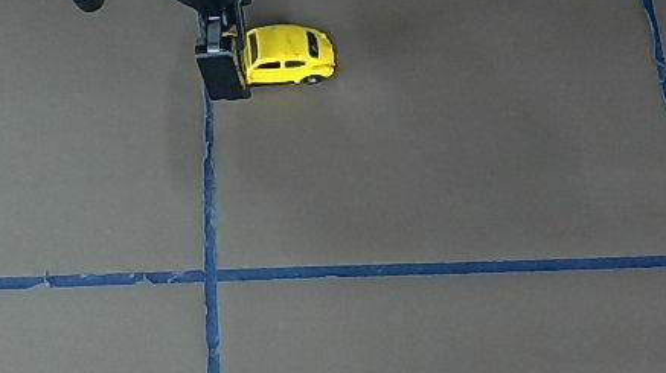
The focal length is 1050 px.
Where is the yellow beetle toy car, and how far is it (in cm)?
(272, 54), 87.3 cm
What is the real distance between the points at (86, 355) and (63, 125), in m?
0.196
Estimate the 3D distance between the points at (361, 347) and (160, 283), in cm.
16.6
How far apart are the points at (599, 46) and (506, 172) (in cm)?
15.4
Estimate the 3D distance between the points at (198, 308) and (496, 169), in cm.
27.4
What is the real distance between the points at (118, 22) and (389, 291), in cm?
33.4
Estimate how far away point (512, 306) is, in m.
0.835
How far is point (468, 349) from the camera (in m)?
0.816
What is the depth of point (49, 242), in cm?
83.8
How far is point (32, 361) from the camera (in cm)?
80.5
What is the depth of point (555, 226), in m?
0.861
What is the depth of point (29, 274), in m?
0.830
